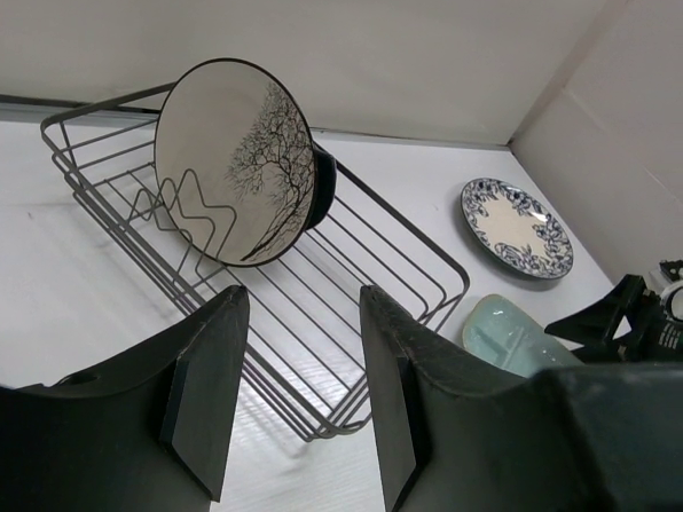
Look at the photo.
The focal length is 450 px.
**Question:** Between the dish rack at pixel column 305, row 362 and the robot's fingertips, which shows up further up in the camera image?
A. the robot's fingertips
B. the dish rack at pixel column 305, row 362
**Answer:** A

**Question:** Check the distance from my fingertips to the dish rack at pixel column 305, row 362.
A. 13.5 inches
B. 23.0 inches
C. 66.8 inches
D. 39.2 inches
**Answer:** A

